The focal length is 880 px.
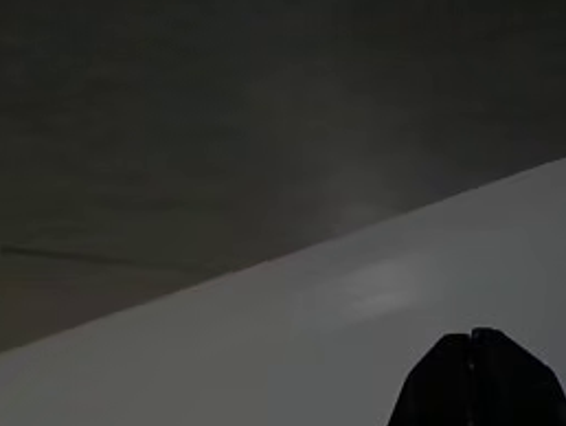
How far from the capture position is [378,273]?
2.081ft

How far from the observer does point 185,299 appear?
69.7cm

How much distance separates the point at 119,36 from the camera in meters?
0.21

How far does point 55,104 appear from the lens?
0.788 feet

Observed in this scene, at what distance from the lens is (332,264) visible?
0.65m

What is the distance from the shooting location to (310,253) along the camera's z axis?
25.72 inches

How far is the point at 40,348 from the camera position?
0.75 metres
